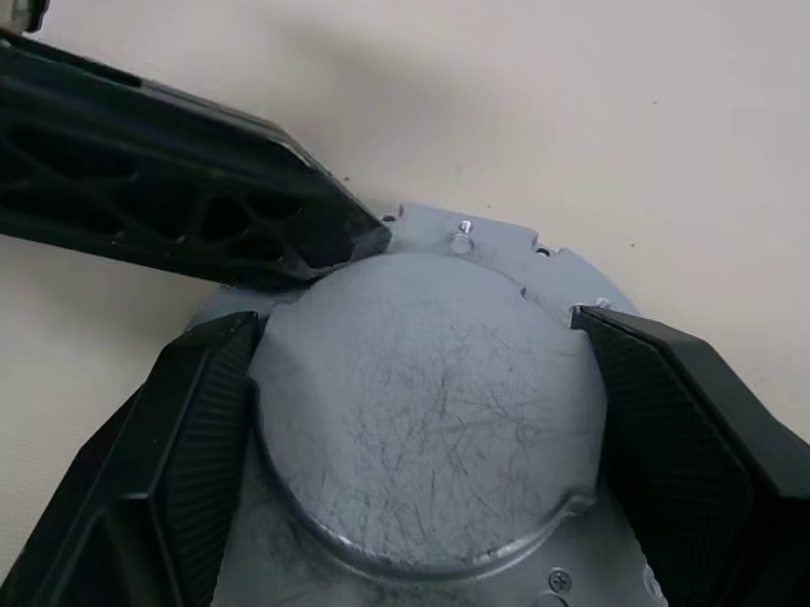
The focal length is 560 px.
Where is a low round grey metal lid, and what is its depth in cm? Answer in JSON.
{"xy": [433, 404], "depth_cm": 8.4}
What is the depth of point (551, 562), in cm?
7.3
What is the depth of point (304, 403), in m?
0.084
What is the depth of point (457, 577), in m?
0.071
